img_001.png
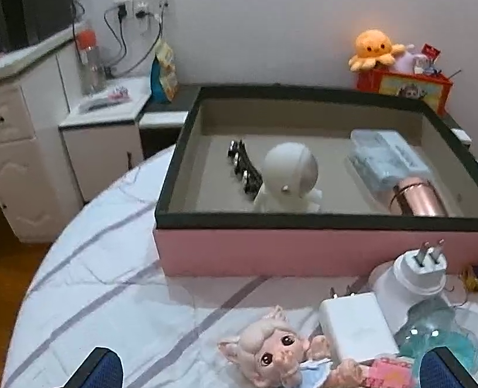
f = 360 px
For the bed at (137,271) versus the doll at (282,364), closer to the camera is the doll.
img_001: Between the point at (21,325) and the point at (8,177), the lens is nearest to the point at (21,325).
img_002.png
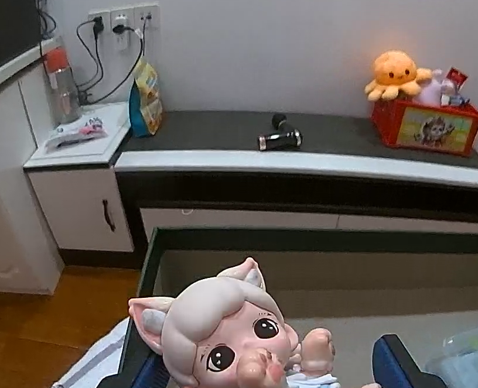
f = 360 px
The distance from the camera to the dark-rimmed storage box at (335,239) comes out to 21 cm.
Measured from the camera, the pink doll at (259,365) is 8 cm away.
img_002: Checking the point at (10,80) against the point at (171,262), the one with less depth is the point at (171,262).
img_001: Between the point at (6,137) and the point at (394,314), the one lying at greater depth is the point at (6,137).
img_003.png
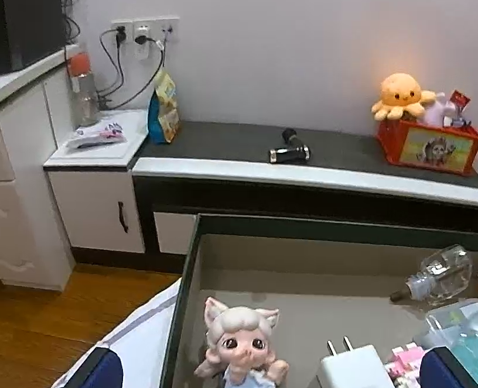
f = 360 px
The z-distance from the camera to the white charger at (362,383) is 19 cm.
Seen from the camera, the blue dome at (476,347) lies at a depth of 19 cm.
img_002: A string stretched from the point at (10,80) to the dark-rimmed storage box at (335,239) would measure 106 cm.
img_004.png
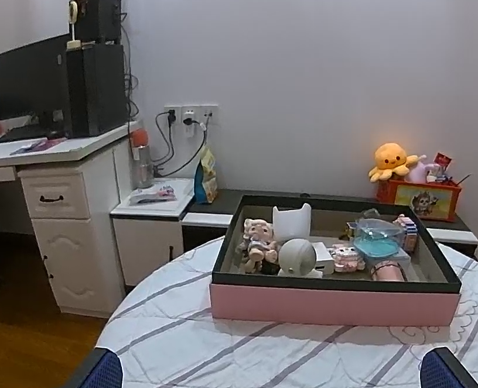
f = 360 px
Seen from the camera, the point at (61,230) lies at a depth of 128 cm.
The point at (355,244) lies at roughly 47 cm from the camera.
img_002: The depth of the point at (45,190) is 101 cm.
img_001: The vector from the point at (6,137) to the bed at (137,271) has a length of 106 cm.
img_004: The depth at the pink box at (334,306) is 36 cm.
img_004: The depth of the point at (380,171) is 142 cm.
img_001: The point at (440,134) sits 37 cm from the camera.
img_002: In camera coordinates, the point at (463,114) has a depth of 97 cm.
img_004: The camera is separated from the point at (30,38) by 159 cm.
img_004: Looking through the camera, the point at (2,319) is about 138 cm away.
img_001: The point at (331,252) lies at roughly 25 cm from the camera.
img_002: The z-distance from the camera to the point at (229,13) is 107 cm.
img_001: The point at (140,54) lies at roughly 139 cm from the camera.
